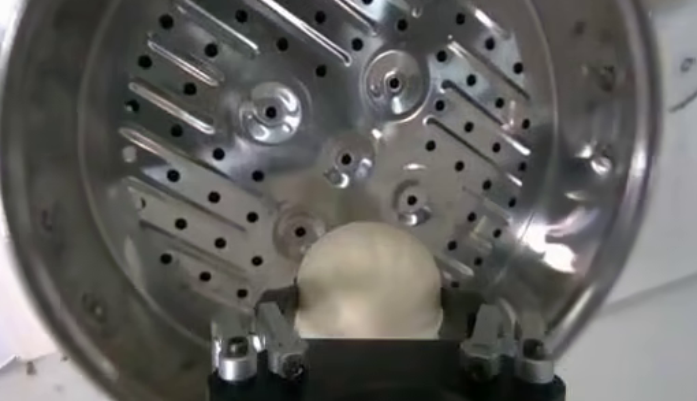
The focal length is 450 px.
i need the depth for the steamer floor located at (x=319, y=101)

approx. 24.9 cm

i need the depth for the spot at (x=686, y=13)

approx. 45.1 cm

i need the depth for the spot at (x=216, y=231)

approx. 25.8 cm

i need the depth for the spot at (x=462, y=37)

approx. 25.8 cm

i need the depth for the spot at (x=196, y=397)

approx. 22.2 cm

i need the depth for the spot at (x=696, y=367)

approx. 45.2 cm

